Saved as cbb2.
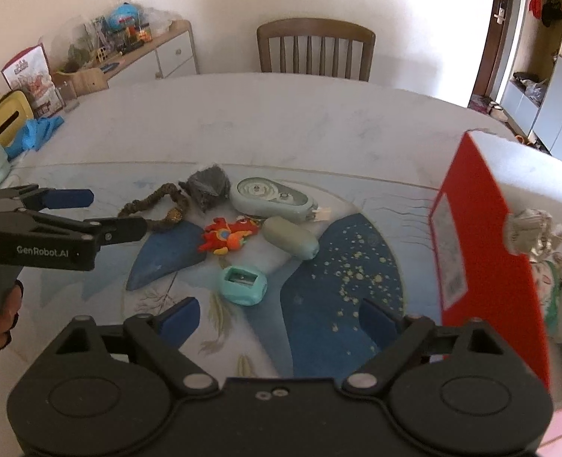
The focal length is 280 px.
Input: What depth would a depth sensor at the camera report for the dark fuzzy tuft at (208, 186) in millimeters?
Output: About 268 mm
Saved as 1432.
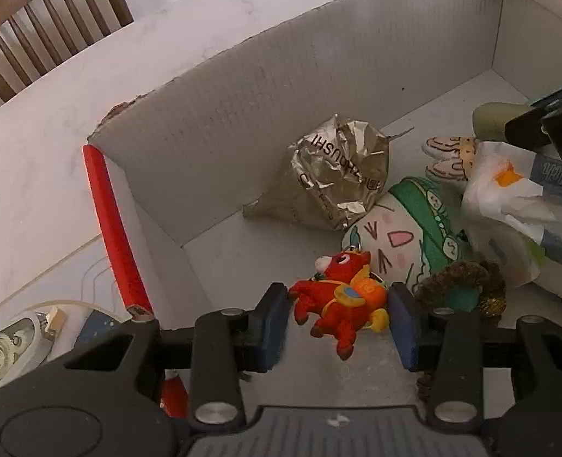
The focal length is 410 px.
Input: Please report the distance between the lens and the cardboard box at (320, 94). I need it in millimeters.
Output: About 224 mm
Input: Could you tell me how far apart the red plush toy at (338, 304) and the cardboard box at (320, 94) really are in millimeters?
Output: About 129 mm
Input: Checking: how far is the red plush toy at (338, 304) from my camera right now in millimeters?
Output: About 150 mm
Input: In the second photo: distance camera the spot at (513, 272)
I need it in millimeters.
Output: About 171 mm
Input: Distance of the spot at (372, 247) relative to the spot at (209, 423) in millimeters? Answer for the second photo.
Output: About 145 mm
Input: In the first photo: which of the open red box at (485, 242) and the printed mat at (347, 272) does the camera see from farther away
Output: The printed mat
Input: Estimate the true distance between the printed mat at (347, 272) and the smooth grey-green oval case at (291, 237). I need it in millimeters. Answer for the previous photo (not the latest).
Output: About 56 mm
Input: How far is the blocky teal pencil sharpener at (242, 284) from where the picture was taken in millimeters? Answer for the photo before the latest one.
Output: About 204 mm
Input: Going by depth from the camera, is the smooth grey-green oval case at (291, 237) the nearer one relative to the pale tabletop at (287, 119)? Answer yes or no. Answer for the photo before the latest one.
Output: Yes
